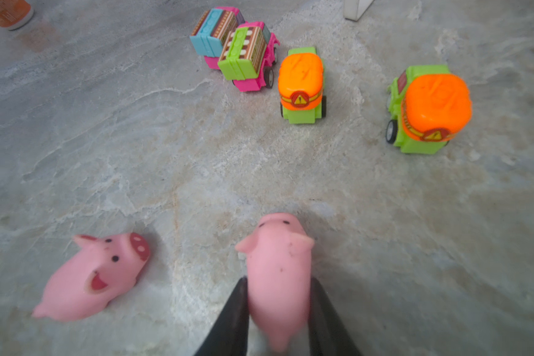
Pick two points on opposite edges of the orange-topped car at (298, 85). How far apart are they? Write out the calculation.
True size ≈ 2.5 cm
Opposite edges: (278, 87), (323, 84)
Size in the image = sqrt((323 - 278)^2 + (87 - 84)^2) = 45 px
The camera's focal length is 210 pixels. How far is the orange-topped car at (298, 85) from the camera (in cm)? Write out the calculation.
Distance from the camera = focal length * true size / size in the image = 210 * 2.5 / 45 = 11.7 cm
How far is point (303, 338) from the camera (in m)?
0.10
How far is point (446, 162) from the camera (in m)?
0.12
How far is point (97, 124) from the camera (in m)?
0.18
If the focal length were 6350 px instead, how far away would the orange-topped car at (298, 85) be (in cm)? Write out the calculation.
Distance from the camera = focal length * true size / size in the image = 6350 * 2.5 / 45 = 352.8 cm
